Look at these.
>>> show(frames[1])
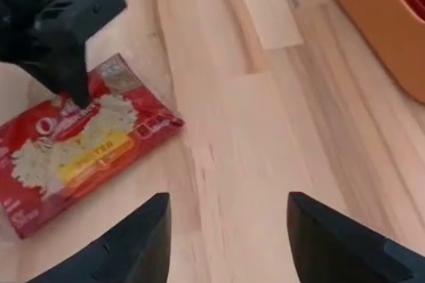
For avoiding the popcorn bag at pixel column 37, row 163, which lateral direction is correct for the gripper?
Right.
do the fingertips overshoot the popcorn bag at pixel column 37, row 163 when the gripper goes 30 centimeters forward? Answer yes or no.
Yes.
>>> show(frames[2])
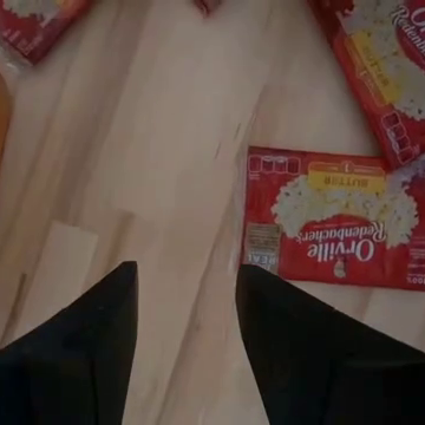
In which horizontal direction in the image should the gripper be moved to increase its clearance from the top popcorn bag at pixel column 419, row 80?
Left.
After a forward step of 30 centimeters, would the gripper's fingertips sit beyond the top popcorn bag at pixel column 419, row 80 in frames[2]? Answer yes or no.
Yes.
